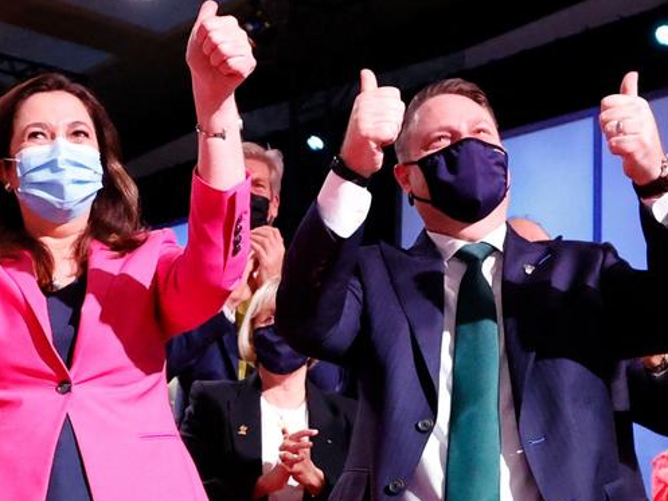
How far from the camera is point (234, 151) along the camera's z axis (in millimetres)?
1909

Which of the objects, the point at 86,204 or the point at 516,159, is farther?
the point at 516,159

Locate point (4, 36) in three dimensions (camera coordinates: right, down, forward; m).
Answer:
(-2.84, -1.84, 10.37)

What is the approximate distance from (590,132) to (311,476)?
218 inches

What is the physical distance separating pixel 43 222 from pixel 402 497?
2.53 ft

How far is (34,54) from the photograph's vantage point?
10.8 m

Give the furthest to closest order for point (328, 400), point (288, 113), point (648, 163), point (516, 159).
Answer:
point (288, 113) → point (516, 159) → point (328, 400) → point (648, 163)

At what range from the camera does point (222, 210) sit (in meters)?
1.88

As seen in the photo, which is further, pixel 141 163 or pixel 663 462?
pixel 141 163

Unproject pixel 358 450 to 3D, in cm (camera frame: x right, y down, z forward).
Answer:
(4, 32, 195)

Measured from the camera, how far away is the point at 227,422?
314 cm

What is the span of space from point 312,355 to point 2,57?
9.23m

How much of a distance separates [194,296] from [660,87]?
624 cm

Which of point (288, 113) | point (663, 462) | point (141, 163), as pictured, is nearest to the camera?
point (663, 462)

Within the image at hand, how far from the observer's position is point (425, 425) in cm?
184

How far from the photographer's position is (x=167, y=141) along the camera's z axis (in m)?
11.7

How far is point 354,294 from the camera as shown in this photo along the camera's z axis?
2016mm

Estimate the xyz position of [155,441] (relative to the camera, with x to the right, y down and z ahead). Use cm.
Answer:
(-28, 29, 185)

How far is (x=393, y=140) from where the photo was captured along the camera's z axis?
1828 mm

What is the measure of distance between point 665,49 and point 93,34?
4.92m

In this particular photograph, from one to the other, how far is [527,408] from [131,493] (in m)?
0.61

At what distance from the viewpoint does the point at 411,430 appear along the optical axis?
6.04 ft

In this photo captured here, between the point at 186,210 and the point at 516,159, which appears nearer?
the point at 516,159
